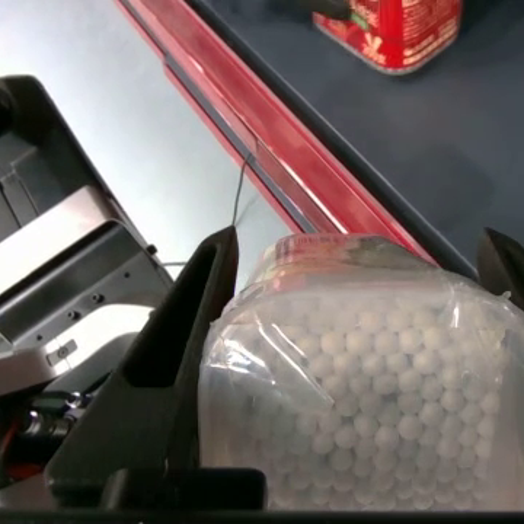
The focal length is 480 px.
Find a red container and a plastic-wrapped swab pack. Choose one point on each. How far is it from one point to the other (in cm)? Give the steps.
Red container: at (412, 28), depth ≈ 22.9 cm
Plastic-wrapped swab pack: at (373, 363), depth ≈ 8.8 cm
Difference in the image plane ≈ 13.6 cm
Depth difference = 22.9 − 8.8 = 14.1 cm
Straight-line distance = √(difference in the image plane² + depth difference²) = √(13.6² + 14.1²) = 19.6 cm
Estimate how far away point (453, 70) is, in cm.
26.0
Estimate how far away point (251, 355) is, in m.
0.086
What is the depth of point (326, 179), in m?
0.270
